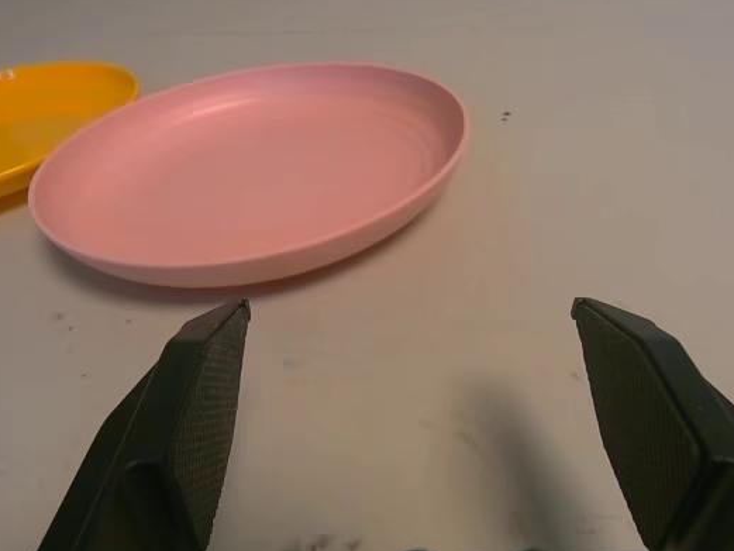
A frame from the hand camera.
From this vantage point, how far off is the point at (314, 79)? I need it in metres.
I'd say 0.317 metres.

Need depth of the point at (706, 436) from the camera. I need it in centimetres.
The camera is 7.8 centimetres from the point at (706, 436).

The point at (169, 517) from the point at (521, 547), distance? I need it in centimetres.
Estimated: 8.5 centimetres.

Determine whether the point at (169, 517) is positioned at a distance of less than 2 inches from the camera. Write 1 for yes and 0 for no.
0

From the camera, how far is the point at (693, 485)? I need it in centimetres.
Somewhere near 7.8 centimetres.

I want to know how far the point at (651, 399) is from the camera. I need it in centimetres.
The depth is 9.1 centimetres.

